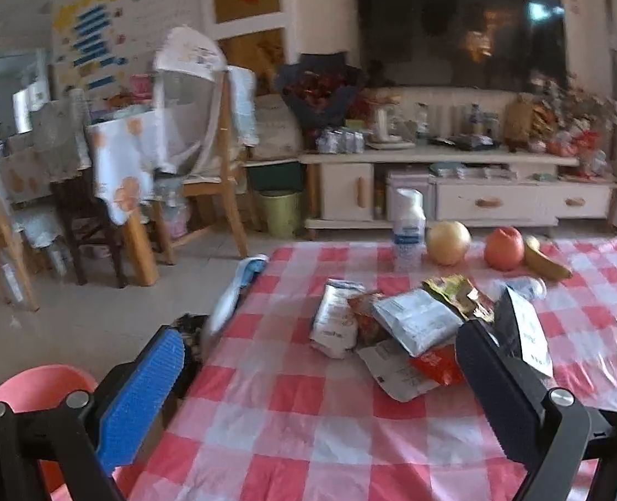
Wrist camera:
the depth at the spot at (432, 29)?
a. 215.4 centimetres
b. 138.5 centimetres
b
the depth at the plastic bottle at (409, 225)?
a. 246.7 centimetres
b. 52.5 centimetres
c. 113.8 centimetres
b
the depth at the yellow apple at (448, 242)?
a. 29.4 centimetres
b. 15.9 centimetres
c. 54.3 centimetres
c
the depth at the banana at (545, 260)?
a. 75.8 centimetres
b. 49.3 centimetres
b
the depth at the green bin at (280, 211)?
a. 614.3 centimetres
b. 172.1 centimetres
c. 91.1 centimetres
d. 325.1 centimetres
b
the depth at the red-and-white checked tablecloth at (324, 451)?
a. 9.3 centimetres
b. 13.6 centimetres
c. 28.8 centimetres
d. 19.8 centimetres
c
